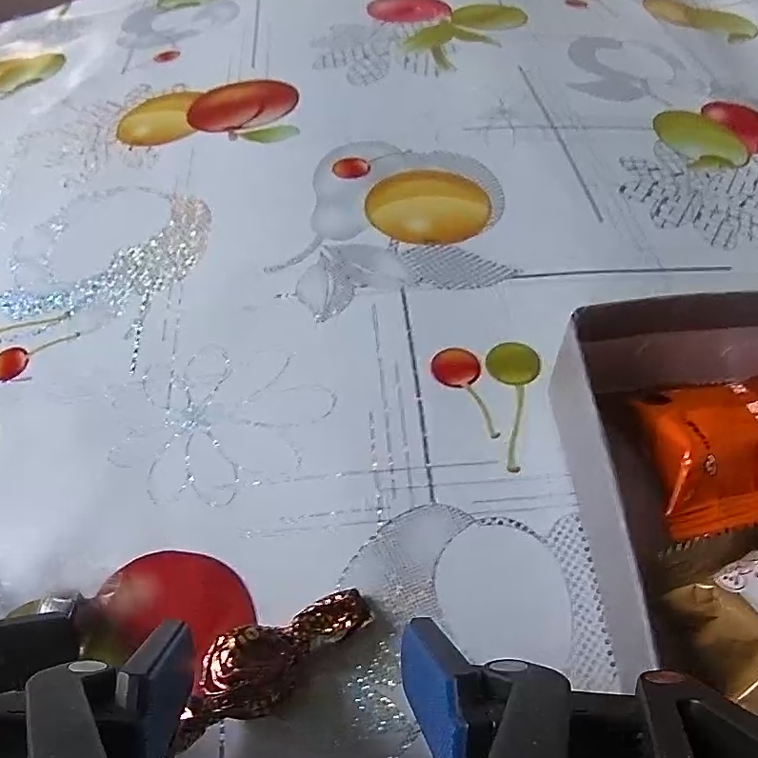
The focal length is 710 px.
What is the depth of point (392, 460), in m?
0.223
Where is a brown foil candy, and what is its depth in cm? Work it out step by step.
Position in the image: (249, 668)
Edge pixels: (247, 625), (280, 701)
Span in the image = √((280 − 247)² + (701 − 625)²) = 83 px
Physical span ≈ 2.2 cm
Distance = focal length × physical span / span in the image = 710 × 2.2 / 83 = 18.8 cm
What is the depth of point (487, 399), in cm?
23.0
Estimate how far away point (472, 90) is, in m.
0.336
